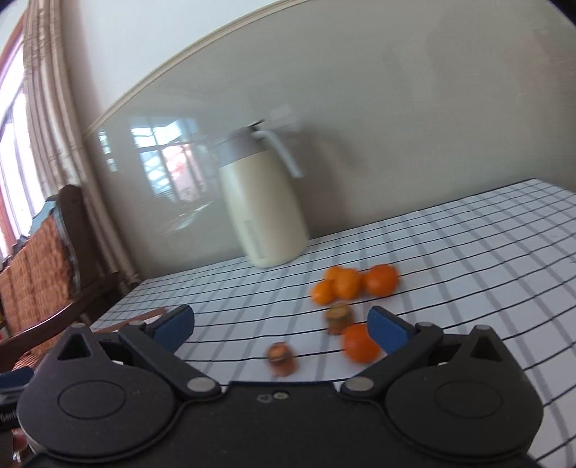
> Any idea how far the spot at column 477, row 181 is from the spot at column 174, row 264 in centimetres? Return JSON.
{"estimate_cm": 84.8}
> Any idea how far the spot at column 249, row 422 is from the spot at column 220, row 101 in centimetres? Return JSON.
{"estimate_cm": 65.6}
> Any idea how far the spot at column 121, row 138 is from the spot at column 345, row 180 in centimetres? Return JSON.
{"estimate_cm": 65.9}
